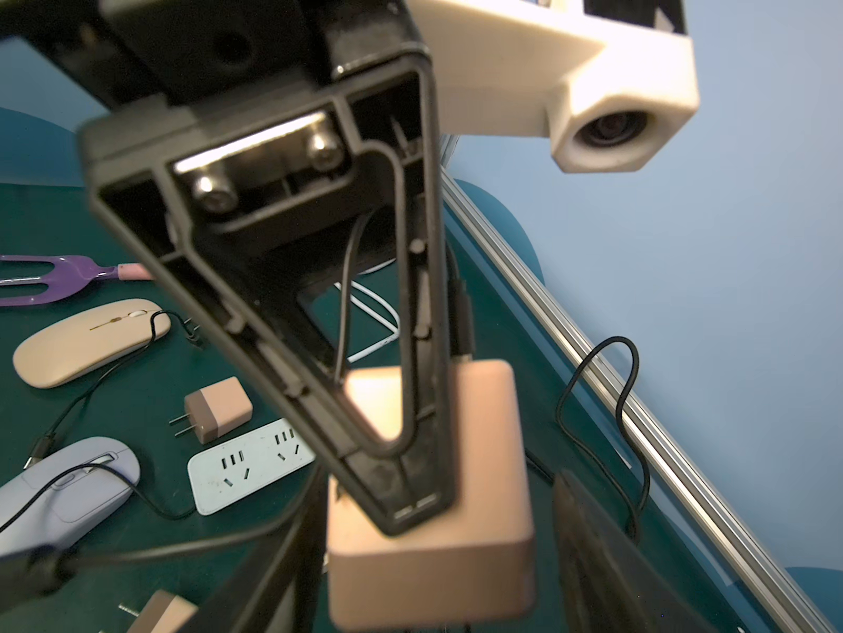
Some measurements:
Which side of the gripper, from the camera's view, would an incorrect description put the white power strip on, right or left?
=> right
Between the white power strip and the image centre, which has the larger pixel x-coordinate, the object or the centre?
=> the centre
